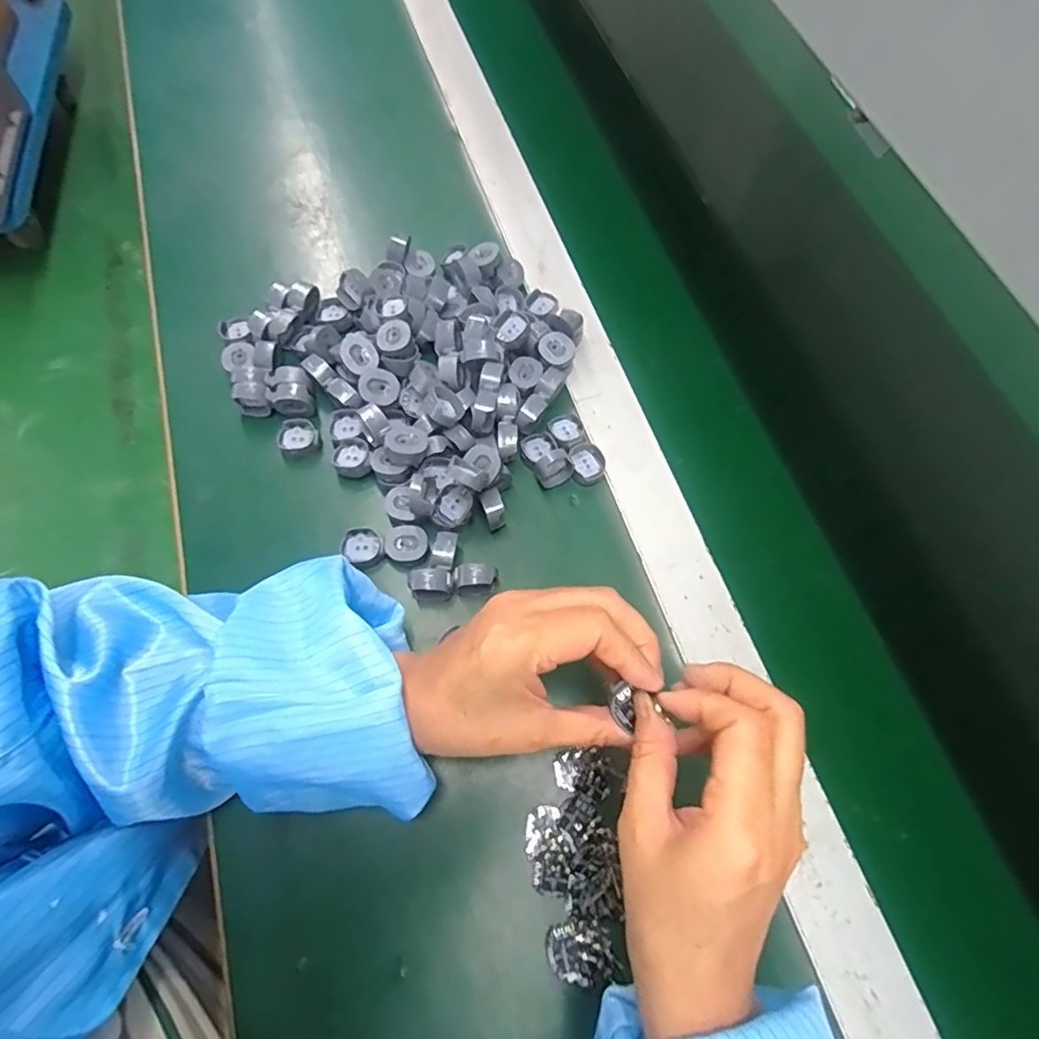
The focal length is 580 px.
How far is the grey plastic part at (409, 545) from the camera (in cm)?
38.8
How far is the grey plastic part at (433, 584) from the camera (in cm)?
37.7
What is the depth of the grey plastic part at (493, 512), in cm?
40.0
